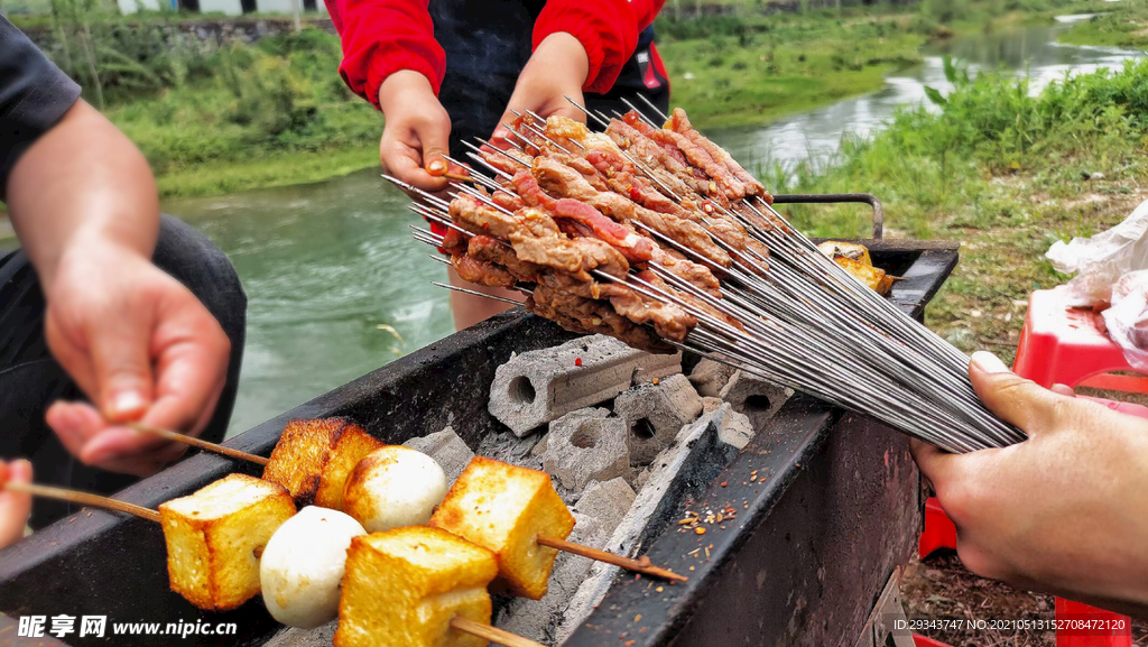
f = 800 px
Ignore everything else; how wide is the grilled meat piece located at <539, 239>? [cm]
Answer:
2.2 centimeters
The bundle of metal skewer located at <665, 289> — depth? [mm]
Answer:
383 millimeters
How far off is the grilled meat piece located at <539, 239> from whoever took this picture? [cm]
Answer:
37.4 centimeters
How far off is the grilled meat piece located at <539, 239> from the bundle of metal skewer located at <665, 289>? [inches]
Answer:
2.6 inches
